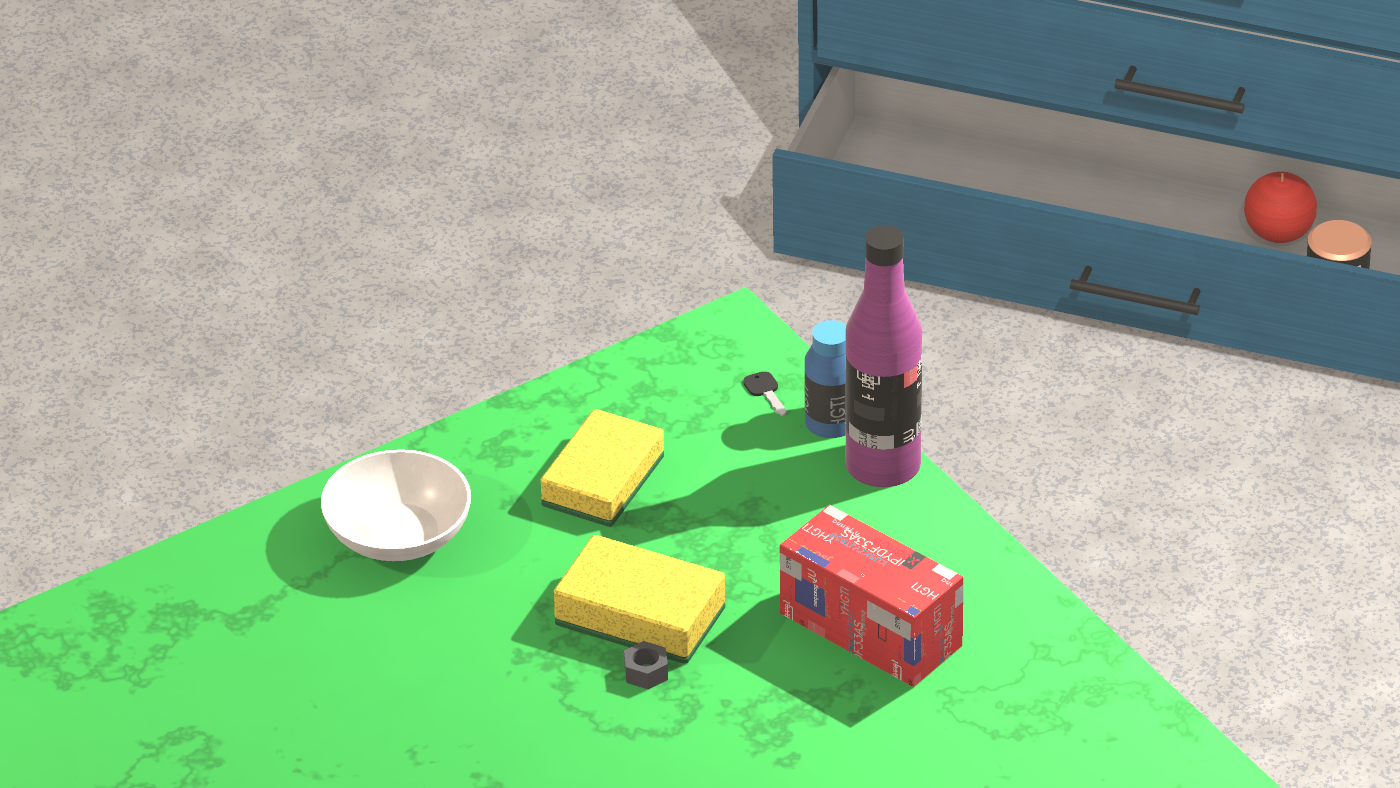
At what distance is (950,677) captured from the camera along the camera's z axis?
466.6 cm

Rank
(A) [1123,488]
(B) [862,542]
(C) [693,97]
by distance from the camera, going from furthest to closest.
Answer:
(C) [693,97]
(A) [1123,488]
(B) [862,542]

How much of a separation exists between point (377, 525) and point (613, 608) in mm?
234

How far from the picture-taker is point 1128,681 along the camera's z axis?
4659mm

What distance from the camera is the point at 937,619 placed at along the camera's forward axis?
15.226 ft

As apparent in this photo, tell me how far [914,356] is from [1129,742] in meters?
0.366

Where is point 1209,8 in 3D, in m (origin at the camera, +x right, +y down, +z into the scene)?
(0.528, -0.399, 6.307)

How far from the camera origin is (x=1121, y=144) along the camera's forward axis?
21.618ft

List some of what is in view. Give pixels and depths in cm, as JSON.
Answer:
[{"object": "nut", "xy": [644, 657], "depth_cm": 467.7}, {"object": "bottle", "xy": [883, 370], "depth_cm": 475.6}]

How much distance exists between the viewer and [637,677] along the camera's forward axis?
4.657 meters

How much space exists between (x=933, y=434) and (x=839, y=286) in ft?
0.855

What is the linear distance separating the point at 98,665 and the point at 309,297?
6.029 feet

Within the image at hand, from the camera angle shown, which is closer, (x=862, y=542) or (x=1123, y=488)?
(x=862, y=542)

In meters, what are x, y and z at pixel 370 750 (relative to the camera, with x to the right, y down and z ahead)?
(-0.250, 0.270, 4.614)

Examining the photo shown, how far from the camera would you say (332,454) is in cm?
630.6

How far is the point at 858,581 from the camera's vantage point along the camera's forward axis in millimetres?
4642

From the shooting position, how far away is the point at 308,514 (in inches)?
189.80
